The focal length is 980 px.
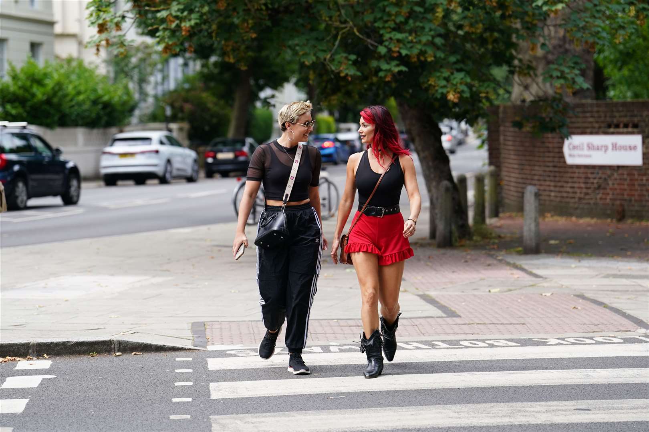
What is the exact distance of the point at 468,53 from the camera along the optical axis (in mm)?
12766

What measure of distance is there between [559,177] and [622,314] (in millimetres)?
9125

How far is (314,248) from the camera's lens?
21.5ft

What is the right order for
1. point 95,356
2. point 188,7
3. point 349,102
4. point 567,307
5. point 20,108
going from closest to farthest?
point 95,356, point 567,307, point 188,7, point 349,102, point 20,108

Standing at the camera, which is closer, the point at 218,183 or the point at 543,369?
the point at 543,369

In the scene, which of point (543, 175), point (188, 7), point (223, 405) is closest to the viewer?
point (223, 405)

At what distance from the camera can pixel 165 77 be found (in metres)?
44.2

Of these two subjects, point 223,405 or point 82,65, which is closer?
point 223,405

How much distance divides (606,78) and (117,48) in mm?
19773

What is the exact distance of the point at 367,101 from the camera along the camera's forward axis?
15.6 metres

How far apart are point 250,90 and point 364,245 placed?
37205 millimetres

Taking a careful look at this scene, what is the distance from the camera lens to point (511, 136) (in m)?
19.0

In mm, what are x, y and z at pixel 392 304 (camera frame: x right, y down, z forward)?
(459, 600, 6609)

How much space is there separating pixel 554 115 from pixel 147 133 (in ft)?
63.1

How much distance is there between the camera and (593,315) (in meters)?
8.59

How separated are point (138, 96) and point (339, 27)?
33597mm

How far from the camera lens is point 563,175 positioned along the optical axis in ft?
57.1

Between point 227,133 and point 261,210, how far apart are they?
2815 centimetres

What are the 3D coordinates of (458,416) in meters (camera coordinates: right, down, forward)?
(0.74, 1.11, 5.41)

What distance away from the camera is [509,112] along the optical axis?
18.8 meters

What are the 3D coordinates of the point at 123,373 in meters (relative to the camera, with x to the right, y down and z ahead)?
(-1.35, 1.06, 6.57)

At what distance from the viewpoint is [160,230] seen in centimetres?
1720

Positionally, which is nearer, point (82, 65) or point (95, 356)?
point (95, 356)
